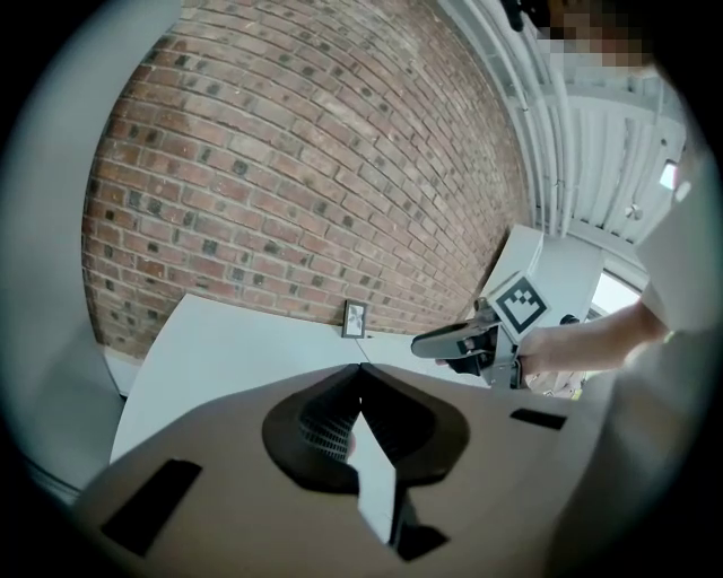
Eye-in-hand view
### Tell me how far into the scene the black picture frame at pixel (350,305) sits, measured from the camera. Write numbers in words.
Seventy centimetres

